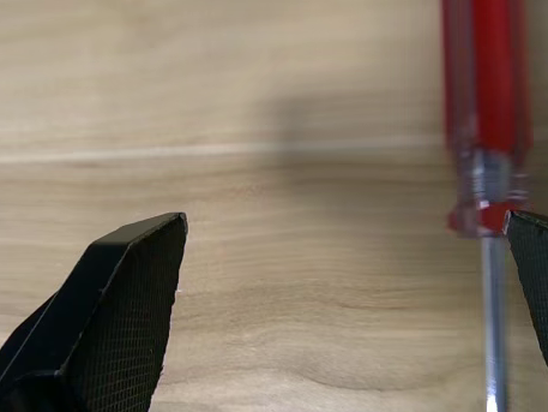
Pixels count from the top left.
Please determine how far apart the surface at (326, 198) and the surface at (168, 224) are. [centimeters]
~6.9 cm
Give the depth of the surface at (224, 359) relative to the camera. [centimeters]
~15.4 cm
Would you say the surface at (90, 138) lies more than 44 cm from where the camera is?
nope
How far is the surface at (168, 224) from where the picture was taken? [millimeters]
~93 mm
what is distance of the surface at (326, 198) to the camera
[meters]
~0.151 m
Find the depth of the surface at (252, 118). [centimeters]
~16.1 cm
